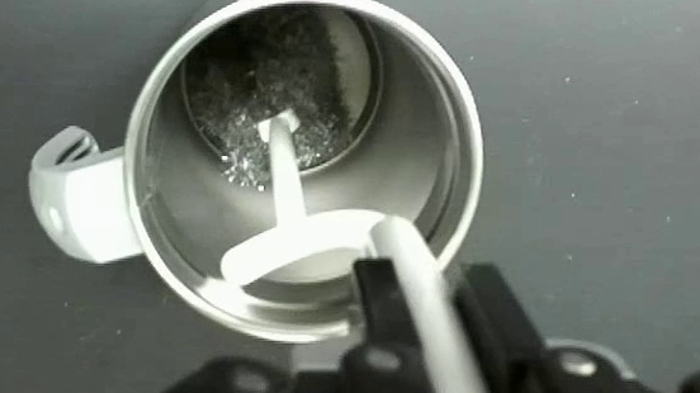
### Tell me how far into the scene pixel [641, 238] sits, measured from the camera. Use meters. Number only.
0.482

### What depth would a depth sensor at the camera report for pixel [116, 355]? Use meters. Number only.
0.470

### Which of pixel [444, 353] and pixel [72, 94] is at the greater distance from the camera?
pixel [72, 94]

### What depth would a depth sensor at the camera report for pixel [662, 61]? Use meters. Number only.
0.462

### distance from camera to pixel [637, 274]? Use meters. Number only.
0.487

### Pixel [641, 238] is how far from pixel [637, 274]? Use meters. Number only.
0.019

### What is the depth value of pixel [126, 14]? Use meters. Number only.
0.431

